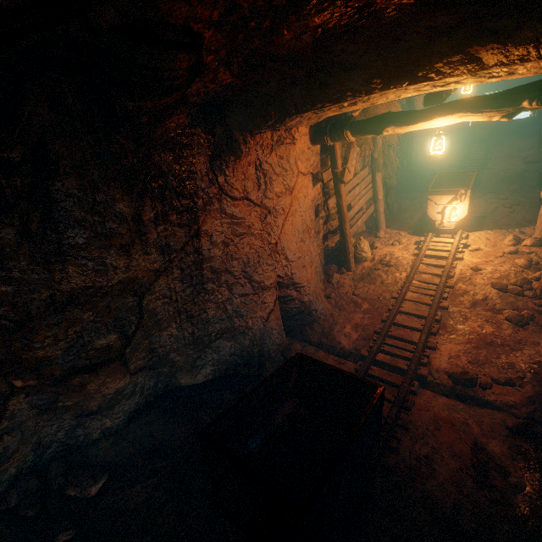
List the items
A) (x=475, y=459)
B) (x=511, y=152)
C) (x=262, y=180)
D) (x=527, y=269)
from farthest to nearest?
1. (x=511, y=152)
2. (x=527, y=269)
3. (x=262, y=180)
4. (x=475, y=459)

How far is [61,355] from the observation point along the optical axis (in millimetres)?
3145

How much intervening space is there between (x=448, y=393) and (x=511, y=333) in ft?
6.20

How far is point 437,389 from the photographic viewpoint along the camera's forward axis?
477cm

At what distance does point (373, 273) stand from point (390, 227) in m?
2.97

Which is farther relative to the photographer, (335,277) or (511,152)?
(511,152)

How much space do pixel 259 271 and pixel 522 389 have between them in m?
4.72

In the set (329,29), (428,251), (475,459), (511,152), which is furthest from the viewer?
(511,152)

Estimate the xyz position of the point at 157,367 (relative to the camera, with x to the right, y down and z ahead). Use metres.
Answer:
(-1.95, 1.66, 4.68)

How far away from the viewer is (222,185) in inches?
175

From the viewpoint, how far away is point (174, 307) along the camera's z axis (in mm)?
4477

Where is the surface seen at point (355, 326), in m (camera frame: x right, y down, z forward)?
(1.96, 1.29, 6.30)

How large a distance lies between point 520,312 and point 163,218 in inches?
272

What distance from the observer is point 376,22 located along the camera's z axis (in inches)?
73.7

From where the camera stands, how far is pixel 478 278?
252 inches

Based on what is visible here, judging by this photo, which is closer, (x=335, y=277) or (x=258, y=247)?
(x=258, y=247)

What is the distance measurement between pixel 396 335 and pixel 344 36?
5194 mm

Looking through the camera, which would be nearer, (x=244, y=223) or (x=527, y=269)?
(x=244, y=223)

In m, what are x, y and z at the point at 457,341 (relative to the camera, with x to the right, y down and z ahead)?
(3.64, 1.38, 5.28)

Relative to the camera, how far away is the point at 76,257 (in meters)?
3.01

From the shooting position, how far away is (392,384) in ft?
15.4

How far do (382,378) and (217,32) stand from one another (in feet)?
17.0

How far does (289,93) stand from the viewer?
3256 mm
